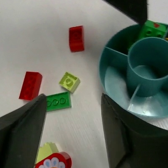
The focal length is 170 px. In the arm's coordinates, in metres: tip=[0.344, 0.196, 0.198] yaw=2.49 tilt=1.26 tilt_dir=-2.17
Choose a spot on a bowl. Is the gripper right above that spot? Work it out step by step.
Bowl: at (102, 66)
Going straight down, the gripper lands at: (93, 122)
Offset right in the picture ≈ 0.023 m
Offset up in the picture ≈ 0.083 m
Picture right, in the arm's axes = (cos(yaw), sin(yaw)) = (cos(2.49), sin(2.49)) = (-0.795, 0.606)
Picture up, in the arm's axes = (-sin(yaw), cos(yaw)) = (-0.606, -0.795)
Move = offset right × picture right + offset up × picture up = 0.023 × (-0.795, 0.606) + 0.083 × (-0.606, -0.795) = (-0.069, -0.052) m
Goal = tip + move = (0.344, 0.196) + (-0.069, -0.052) = (0.275, 0.144) m
Distance to move = √((-0.069)² + (-0.052)²) = 0.086 m
Lined up (within 0.02 m)? 0.086 ≥ 0.02, so no
